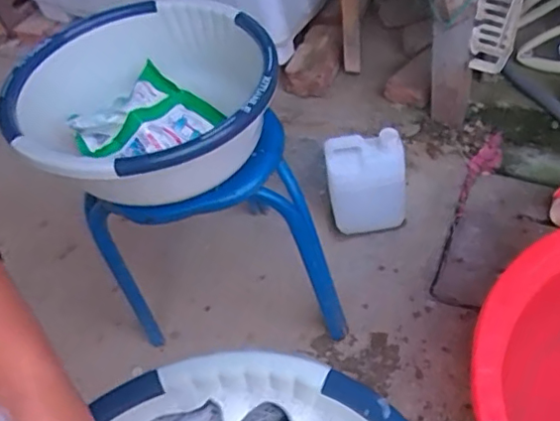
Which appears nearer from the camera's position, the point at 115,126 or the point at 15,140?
the point at 15,140

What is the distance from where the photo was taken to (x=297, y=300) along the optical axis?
117.3 centimetres

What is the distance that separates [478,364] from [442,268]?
43.5 cm

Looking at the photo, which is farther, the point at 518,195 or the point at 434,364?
the point at 518,195

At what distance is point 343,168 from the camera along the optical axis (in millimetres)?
1106

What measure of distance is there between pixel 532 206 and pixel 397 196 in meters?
0.344

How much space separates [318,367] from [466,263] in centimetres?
78.2

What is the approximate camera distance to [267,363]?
0.470 metres

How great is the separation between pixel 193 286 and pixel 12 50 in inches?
46.84

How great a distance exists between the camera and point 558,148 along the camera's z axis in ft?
4.159

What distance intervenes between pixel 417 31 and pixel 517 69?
0.282 meters

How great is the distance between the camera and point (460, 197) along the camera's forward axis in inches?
49.70

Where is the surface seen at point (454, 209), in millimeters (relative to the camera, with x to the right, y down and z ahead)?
(392, -4, 1241)

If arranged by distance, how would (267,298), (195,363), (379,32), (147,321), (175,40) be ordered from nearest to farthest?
(195,363)
(175,40)
(147,321)
(267,298)
(379,32)

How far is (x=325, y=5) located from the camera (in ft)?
5.542

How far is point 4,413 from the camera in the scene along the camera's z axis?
30.7 cm

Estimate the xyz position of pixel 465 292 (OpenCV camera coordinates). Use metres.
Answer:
(0.374, 0.165, 1.104)

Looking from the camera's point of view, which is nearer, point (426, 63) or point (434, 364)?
point (434, 364)

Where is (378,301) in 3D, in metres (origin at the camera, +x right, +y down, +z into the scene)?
(0.198, 0.183, 1.124)

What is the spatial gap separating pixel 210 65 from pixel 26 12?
1.270 m

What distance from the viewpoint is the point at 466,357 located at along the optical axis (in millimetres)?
996

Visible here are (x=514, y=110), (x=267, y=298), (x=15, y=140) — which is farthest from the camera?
(x=514, y=110)

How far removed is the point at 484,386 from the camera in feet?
2.333
